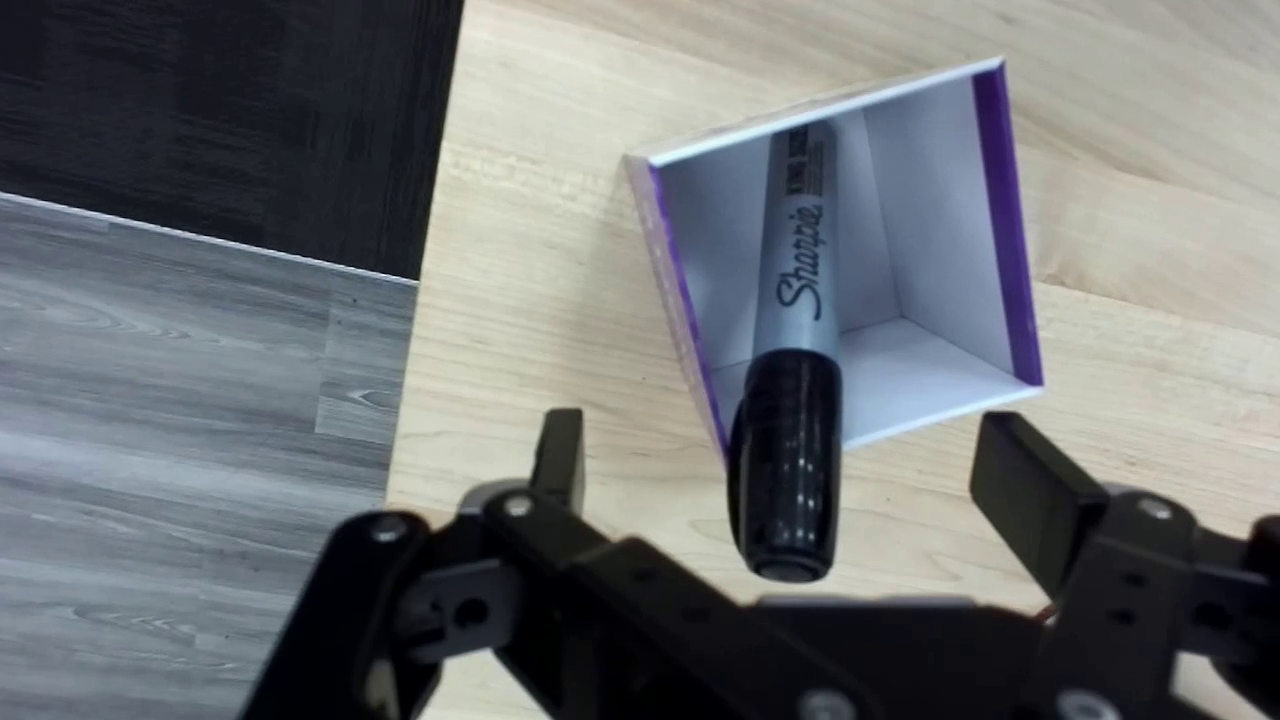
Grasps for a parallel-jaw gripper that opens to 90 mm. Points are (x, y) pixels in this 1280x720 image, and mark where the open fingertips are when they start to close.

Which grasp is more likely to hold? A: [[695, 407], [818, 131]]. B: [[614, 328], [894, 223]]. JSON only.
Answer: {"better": "B", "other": "too_narrow"}

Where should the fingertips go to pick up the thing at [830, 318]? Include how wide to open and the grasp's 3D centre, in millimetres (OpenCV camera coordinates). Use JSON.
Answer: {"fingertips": [[645, 309], [873, 219]], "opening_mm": 60, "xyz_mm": [28, -24, 180]}

